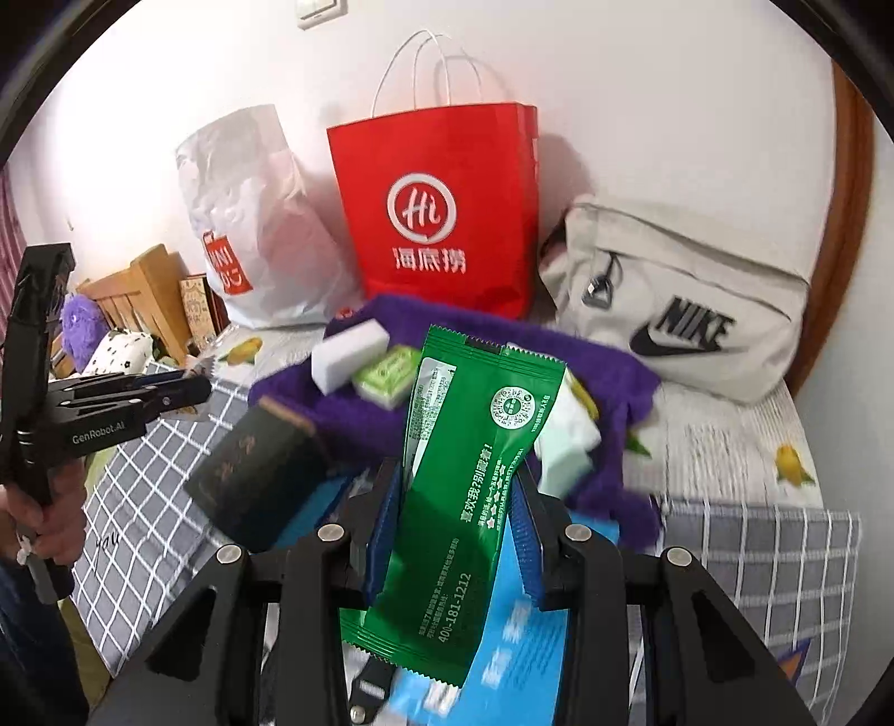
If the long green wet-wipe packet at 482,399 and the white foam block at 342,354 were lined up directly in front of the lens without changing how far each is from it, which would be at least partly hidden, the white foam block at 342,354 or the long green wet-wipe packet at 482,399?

The white foam block

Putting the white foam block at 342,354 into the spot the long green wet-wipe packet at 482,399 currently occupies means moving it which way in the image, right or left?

Right

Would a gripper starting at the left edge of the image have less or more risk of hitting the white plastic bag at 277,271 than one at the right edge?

More

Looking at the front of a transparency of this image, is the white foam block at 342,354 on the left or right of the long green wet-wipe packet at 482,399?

Left

